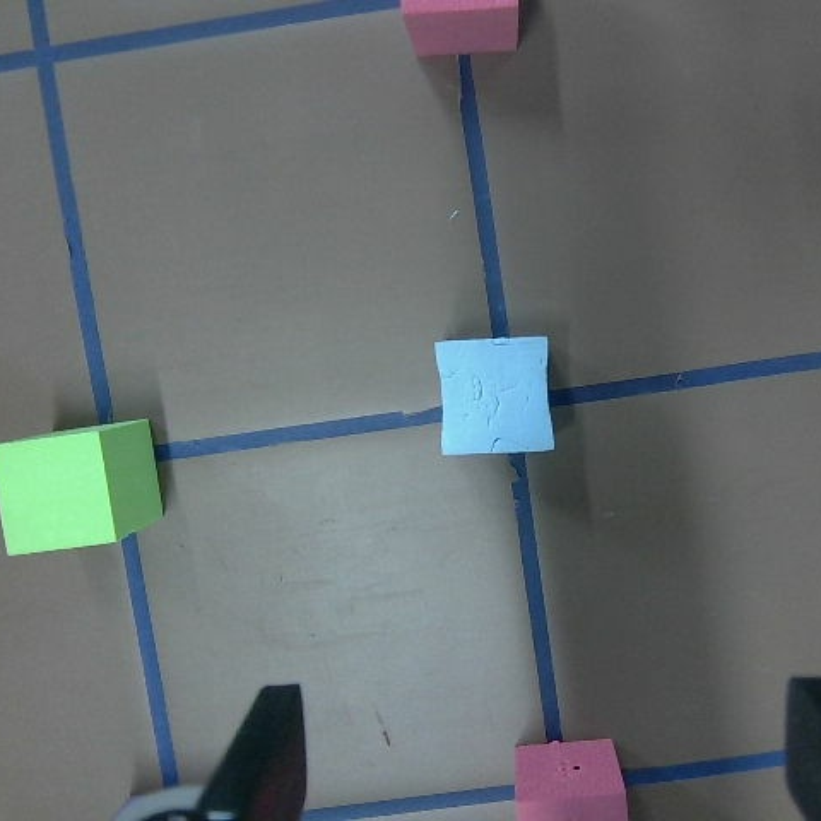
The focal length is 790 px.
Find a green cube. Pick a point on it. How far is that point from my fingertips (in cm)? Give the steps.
Where the fingertips would meet: pixel (539, 697), depth ≈ 16.0 cm
Green cube: pixel (72, 488), depth ≈ 42.8 cm
Ahead = object depth - fingertip depth = 42.8 - 16.0 = 26.8 cm
Right of the fingertips ≈ -23.3 cm
Down from the fingertips ≈ -1.6 cm
Straight-line distance = √(ahead² + right² + down²) = √(26.8² + (-23.3)² + (-1.6)²) = 35.5 cm
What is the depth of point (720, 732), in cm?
48.6
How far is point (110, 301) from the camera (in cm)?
47.3
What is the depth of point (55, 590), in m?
0.490
